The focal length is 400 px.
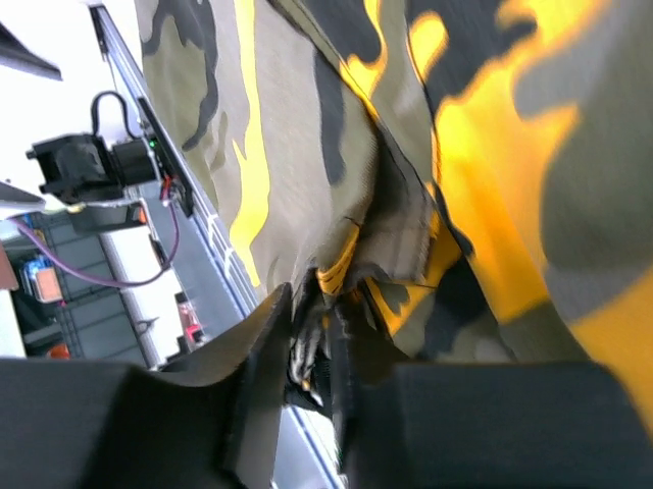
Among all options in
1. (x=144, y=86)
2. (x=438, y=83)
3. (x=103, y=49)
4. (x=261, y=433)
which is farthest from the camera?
(x=103, y=49)

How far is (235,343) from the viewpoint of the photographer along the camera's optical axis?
0.292ft

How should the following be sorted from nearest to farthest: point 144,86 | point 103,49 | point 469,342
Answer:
point 469,342 < point 144,86 < point 103,49

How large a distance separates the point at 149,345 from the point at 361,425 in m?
2.698

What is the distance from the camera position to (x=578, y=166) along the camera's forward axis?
0.225 ft

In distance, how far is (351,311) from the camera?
113mm

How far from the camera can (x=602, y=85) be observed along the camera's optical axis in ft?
0.202

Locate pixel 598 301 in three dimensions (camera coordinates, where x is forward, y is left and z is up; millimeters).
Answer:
(77, -53, -10)

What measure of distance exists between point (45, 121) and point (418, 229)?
887 millimetres

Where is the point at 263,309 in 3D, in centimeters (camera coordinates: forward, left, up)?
(11.6, 1.8, -1.7)

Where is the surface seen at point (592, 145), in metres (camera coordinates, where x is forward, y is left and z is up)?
(0.065, -0.044, 0.017)

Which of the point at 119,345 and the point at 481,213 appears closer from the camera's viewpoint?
the point at 481,213

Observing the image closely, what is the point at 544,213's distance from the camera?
0.260ft

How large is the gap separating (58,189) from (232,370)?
52.4cm

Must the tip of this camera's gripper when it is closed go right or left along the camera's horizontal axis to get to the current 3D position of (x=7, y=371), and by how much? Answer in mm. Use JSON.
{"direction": "left", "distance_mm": 20}

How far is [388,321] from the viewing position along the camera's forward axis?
171mm

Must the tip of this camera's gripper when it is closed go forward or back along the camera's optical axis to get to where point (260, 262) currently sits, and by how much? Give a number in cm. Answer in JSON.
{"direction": "forward", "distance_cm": 12.3}

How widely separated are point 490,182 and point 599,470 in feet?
0.302

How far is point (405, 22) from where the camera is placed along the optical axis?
112 millimetres

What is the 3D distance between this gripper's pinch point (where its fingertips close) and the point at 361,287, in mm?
33

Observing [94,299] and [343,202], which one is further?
[94,299]

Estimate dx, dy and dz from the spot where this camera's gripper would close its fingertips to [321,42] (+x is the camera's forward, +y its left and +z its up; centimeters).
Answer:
(0.3, -0.4, 9.7)

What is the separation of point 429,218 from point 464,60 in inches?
2.02

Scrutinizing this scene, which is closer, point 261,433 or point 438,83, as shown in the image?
point 261,433

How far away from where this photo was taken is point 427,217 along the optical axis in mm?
135

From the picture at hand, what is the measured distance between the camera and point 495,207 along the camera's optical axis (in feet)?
0.365
